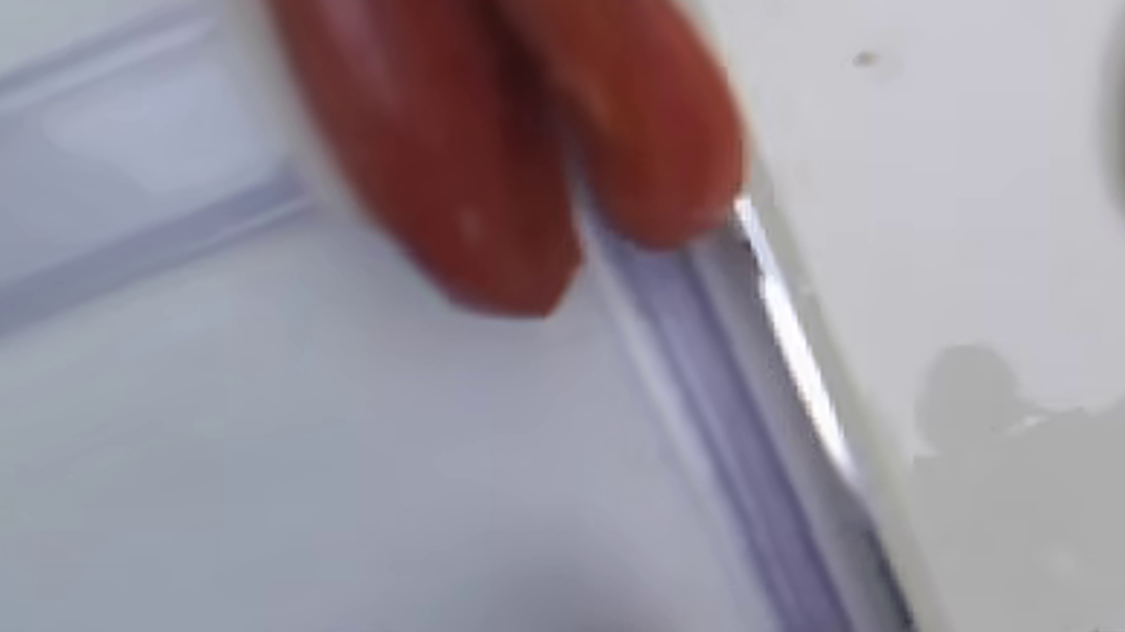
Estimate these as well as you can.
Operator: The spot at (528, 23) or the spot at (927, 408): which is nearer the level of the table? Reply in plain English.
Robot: It's the spot at (927, 408).
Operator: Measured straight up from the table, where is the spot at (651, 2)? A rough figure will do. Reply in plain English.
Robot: It's 56 mm up.
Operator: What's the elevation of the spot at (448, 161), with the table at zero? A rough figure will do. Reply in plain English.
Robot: It's 57 mm up.
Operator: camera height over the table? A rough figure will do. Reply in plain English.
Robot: The camera is at 230 mm.
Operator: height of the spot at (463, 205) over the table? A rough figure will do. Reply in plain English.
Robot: It's 57 mm up.
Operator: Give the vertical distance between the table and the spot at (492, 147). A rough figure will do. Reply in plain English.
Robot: It's 51 mm up.
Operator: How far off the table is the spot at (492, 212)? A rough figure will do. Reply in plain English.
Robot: It's 55 mm up.
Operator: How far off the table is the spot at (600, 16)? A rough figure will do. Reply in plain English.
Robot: Its height is 53 mm.
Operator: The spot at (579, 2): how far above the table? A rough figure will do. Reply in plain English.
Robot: It's 52 mm up.
